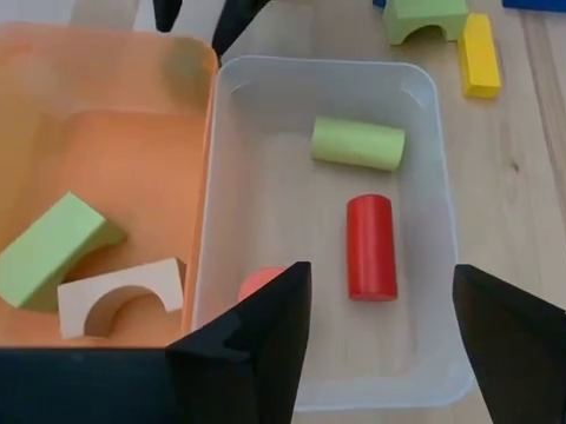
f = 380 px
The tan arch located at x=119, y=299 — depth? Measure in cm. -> The tan arch located at x=119, y=299 appears at a camera distance of 21.2cm.
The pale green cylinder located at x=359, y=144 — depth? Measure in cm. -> The pale green cylinder located at x=359, y=144 appears at a camera distance of 24.9cm.
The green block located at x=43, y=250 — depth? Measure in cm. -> The green block located at x=43, y=250 appears at a camera distance of 20.1cm.
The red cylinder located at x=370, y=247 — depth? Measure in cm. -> The red cylinder located at x=370, y=247 appears at a camera distance of 22.8cm.
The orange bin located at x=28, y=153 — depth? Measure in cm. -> The orange bin located at x=28, y=153 appears at a camera distance of 23.8cm.
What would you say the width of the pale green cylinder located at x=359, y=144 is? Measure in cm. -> From the image, the width of the pale green cylinder located at x=359, y=144 is estimated at 2.8cm.
